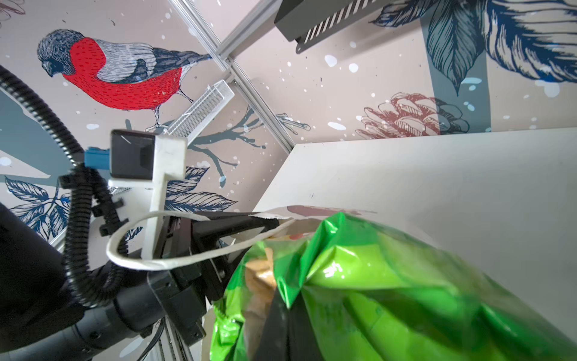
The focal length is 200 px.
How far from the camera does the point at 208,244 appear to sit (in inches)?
6.52

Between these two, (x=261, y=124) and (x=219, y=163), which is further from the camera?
(x=261, y=124)

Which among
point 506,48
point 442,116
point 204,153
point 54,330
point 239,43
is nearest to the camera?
point 54,330

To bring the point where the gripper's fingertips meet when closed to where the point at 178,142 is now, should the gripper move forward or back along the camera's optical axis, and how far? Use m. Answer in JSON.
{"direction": "forward", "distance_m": 0.053}

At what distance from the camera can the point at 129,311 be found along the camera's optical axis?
14.6 cm

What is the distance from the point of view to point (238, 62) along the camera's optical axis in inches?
27.83

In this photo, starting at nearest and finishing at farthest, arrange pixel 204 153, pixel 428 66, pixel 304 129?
pixel 428 66 → pixel 204 153 → pixel 304 129

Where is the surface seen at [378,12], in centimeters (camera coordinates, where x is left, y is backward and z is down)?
(-17.8, -39.1, -29.9)

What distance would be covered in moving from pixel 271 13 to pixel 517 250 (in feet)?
1.970

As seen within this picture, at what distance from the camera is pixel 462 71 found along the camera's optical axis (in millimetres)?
387

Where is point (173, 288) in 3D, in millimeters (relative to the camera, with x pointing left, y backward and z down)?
(75, -134, 68)

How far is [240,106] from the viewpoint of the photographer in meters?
0.767

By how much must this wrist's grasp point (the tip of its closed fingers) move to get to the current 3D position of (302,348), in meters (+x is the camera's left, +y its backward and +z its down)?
(-0.004, 0.035, -0.003)

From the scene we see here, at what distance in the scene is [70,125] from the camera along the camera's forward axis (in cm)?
49.4

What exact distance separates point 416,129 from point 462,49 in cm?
18.9

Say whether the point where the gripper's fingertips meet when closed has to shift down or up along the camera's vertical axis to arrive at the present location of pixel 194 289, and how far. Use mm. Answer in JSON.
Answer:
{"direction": "down", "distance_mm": 22}

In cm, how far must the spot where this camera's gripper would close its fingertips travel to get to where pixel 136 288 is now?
12.8

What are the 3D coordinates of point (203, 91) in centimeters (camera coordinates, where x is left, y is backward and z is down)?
(28.0, -68.1, -27.1)

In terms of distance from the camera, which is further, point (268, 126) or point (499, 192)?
point (268, 126)

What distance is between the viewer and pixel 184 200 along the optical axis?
674 millimetres

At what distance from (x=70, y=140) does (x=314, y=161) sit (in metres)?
0.623

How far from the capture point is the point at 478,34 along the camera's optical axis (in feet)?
1.110

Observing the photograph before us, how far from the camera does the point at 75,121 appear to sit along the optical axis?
498mm

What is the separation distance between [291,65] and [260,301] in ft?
2.053

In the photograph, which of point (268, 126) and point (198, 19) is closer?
point (198, 19)

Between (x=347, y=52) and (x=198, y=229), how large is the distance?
497 mm

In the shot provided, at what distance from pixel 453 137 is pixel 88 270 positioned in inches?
24.23
